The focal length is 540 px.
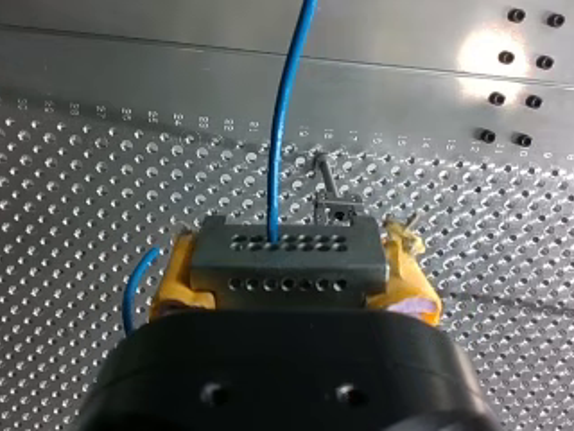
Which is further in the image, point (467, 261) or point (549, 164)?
point (467, 261)

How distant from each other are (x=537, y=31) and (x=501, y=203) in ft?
0.452

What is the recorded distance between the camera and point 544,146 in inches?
17.29

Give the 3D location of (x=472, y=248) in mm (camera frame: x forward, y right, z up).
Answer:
(472, 163, -29)

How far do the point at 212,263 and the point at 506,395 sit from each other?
0.502m

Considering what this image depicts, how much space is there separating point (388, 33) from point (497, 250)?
0.212 m

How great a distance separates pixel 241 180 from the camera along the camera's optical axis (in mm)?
445

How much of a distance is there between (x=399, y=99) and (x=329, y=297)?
13.17 inches

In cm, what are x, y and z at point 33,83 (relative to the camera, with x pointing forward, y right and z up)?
(41.4, -19.4, 10.1)

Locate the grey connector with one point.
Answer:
[289, 246]

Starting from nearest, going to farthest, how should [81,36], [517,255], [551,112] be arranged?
[81,36] < [551,112] < [517,255]

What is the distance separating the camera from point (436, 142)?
43.7 centimetres

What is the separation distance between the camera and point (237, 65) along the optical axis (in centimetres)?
41.2

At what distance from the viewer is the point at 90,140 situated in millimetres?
431

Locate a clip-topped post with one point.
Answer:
(336,209)

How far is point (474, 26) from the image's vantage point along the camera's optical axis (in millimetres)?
405

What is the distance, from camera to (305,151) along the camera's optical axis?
1.436 feet

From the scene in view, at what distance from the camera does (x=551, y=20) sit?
0.404m
